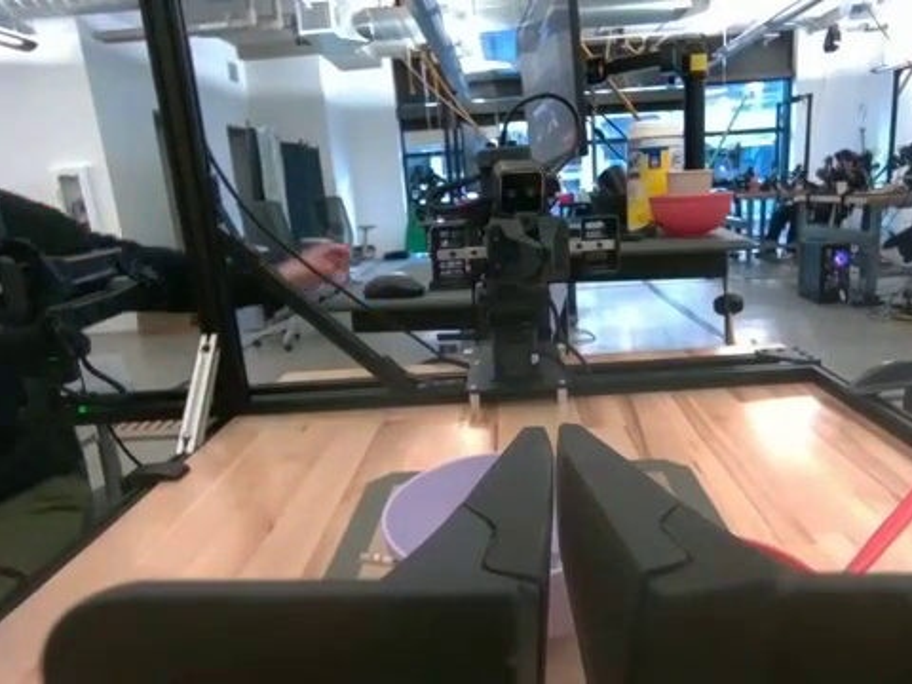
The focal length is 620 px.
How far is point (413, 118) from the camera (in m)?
5.097
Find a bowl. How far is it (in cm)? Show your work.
Pixel: (688, 215)
Endpoints: (655, 218), (729, 213)
Span in the image = sqrt((729 - 655)**2 + (218 - 213)**2) = 74 px
Physical span ~ 12.7 cm
Distance = focal length * physical span / span in the image = 620 * 12.7 / 74 = 106.4 cm
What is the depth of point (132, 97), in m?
4.633
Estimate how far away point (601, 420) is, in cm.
68.3
